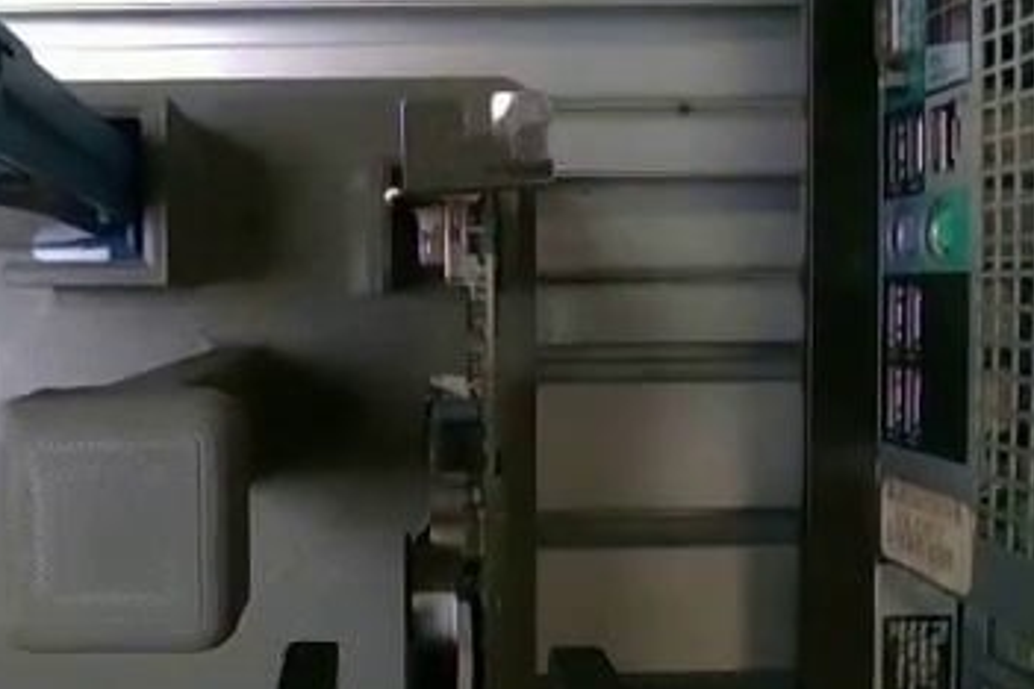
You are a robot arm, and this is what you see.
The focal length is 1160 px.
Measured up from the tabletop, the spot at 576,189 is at 0 mm.
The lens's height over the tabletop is 275 mm.
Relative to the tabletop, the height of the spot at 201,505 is 147 mm.
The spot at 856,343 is 18 mm above the tabletop.
